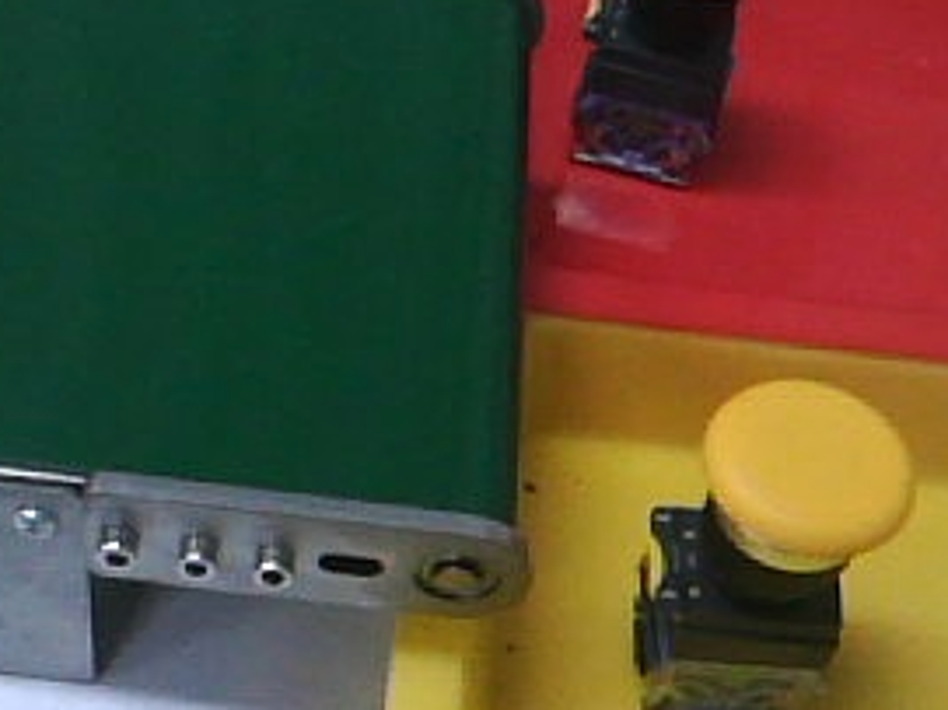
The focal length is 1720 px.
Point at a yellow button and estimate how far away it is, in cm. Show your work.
Position in the image: (809, 473)
Endpoints: (708, 475), (911, 475)
Apparent span = 911 − 708 = 203 px
Actual span ≈ 3.6 cm
Depth = focal length × actual span ÷ apparent span = 1720 × 3.6 ÷ 203 = 30.5 cm
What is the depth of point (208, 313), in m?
0.330
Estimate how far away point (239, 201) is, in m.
0.348
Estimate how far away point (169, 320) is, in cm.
32.8
